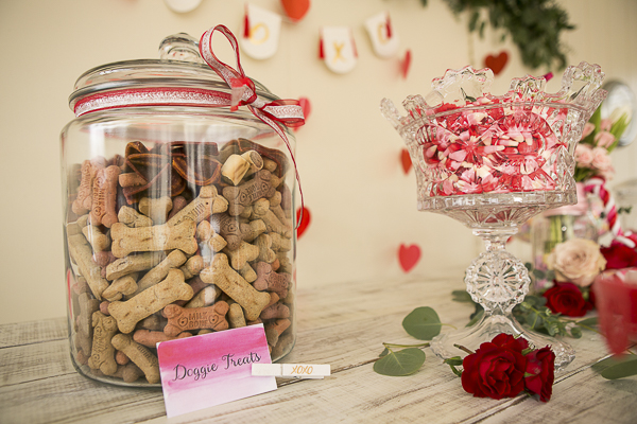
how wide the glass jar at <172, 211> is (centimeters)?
18.5 centimeters
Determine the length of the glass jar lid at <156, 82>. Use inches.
6.1 inches
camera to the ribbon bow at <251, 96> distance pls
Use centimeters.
41.6 centimeters
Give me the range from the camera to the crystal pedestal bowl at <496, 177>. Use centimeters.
41.7 centimeters
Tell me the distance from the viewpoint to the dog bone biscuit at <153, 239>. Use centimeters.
38.3 centimeters
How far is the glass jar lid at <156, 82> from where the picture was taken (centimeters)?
40.0 centimeters
